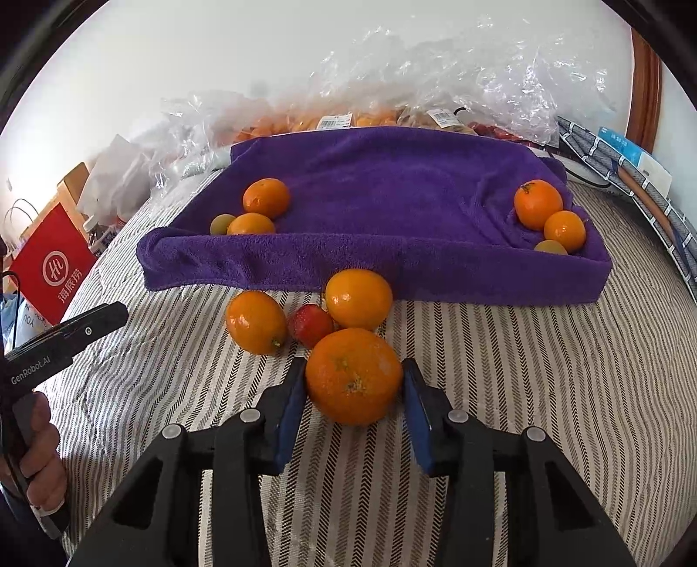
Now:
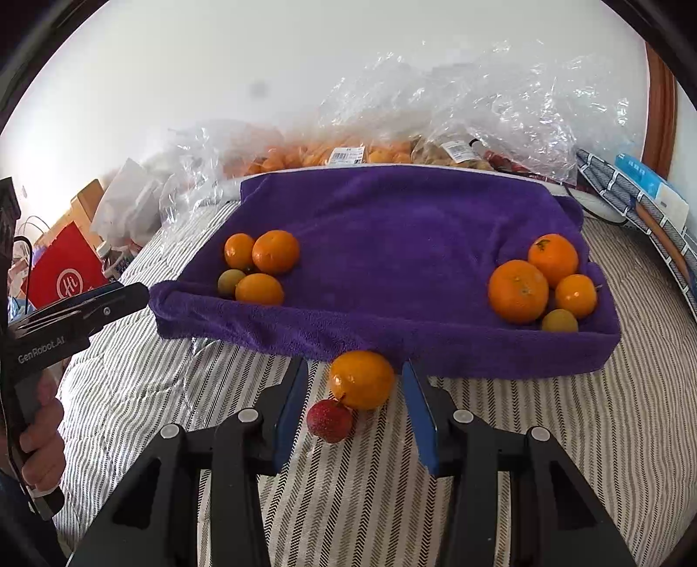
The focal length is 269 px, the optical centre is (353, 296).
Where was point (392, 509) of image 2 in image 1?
[399, 442]
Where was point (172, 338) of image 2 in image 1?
[160, 289]
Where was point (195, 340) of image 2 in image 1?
[183, 288]
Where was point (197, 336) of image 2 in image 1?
[185, 284]
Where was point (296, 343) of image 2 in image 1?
[288, 272]
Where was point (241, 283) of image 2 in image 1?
[233, 223]
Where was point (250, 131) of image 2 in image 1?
[240, 101]
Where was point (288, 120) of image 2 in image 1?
[277, 93]
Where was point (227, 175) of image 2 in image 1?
[217, 142]
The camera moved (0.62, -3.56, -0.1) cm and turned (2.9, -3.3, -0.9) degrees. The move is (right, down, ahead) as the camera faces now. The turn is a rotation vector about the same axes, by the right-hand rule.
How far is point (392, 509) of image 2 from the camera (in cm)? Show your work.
In image 1: (399, 442)
Lens distortion: too large to triangulate
Estimated depth ≈ 10.2 cm
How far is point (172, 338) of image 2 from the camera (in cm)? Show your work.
In image 1: (160, 289)
Lens distortion: too large to triangulate
Estimated depth ≈ 19.5 cm
